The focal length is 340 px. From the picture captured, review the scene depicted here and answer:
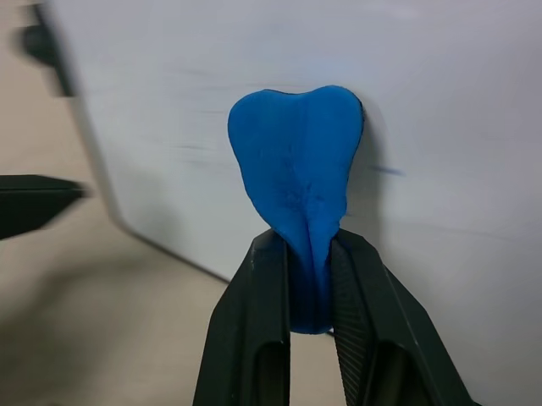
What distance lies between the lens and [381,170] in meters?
0.106

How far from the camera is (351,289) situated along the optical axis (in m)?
0.069

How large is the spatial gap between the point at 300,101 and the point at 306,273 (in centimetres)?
4.6

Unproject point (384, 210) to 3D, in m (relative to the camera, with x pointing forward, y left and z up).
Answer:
(0.113, -0.040, -0.003)

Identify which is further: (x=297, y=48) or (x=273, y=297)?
(x=297, y=48)

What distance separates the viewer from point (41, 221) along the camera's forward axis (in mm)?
153

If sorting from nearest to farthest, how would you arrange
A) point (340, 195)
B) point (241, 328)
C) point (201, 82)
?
point (241, 328) → point (340, 195) → point (201, 82)

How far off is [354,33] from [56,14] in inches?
4.54

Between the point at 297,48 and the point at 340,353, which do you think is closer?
the point at 340,353

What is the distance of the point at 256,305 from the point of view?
0.065 m

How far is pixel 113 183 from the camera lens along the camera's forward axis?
0.185 metres

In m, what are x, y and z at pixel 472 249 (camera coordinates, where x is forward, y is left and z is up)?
(0.107, -0.066, -0.015)

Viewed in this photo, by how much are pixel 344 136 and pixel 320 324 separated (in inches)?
1.95

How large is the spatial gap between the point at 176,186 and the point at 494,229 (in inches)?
5.06

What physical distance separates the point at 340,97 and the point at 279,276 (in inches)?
1.94

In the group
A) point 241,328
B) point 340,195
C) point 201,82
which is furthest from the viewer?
point 201,82

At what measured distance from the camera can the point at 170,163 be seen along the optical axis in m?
0.152

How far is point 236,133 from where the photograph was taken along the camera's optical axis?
95 millimetres

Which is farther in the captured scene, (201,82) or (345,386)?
(201,82)

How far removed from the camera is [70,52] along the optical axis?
0.451ft

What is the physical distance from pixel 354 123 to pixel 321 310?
4.9cm

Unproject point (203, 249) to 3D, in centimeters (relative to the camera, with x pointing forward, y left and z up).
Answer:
(18.7, 3.5, -2.6)

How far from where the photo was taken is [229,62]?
4.28 inches
